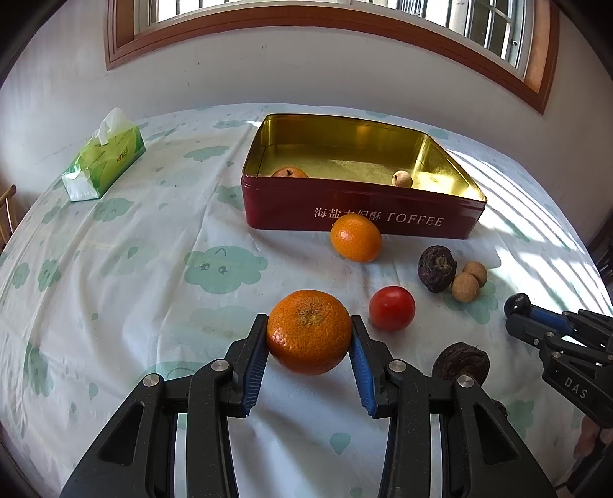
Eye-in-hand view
Suppose the dark wrinkled fruit at (437, 267) is moved to where the orange at (309, 324) now sits. Which way does it go in the image, left or right?
left
If pixel size alone were used to judge real size, would that method underestimate or overestimate the dark wrinkled fruit at (437, 267) relative to the orange at (309, 324)?
underestimate
To start with the rightmost of the two items in the image, which should the arm pick up, the orange at (309, 324) or the dark wrinkled fruit at (437, 267)?
the dark wrinkled fruit
